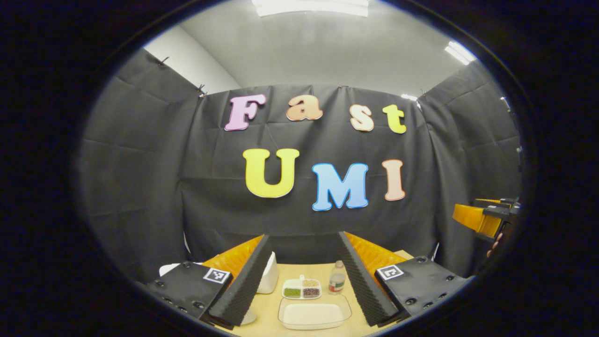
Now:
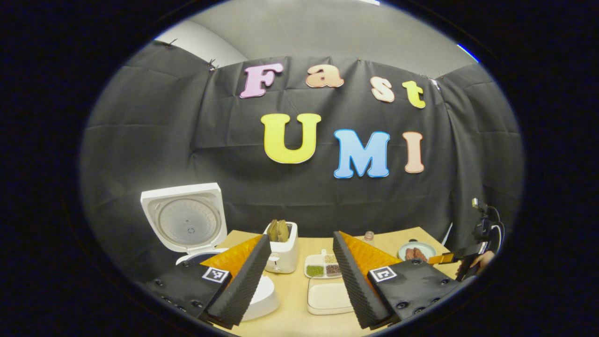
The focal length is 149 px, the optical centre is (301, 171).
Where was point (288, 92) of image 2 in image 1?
[269, 126]
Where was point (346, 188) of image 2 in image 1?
[325, 220]
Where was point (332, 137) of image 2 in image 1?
[310, 171]
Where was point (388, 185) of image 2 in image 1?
[368, 214]
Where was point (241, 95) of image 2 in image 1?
[226, 128]
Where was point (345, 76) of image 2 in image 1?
[325, 107]
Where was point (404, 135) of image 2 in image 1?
[383, 163]
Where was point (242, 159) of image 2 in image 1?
[226, 191]
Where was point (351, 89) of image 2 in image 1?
[330, 120]
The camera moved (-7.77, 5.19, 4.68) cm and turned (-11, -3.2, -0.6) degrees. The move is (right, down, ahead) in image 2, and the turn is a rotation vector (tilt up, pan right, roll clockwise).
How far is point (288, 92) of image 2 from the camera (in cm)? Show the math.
Same point in image 1: (269, 126)
Lens distortion: too large to triangulate
Estimated depth ≈ 83.7 cm
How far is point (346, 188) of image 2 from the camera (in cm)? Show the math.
Same point in image 1: (325, 220)
Lens distortion: too large to triangulate
Estimated depth ≈ 87.4 cm
